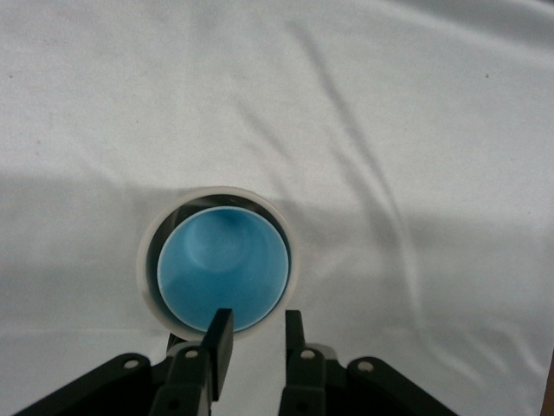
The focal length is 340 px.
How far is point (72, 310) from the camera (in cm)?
25.9
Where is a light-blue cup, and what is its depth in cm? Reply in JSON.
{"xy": [218, 250], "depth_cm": 27.2}
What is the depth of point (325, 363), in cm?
11.6
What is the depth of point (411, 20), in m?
0.29
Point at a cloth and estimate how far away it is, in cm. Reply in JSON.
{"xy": [391, 123], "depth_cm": 30.2}
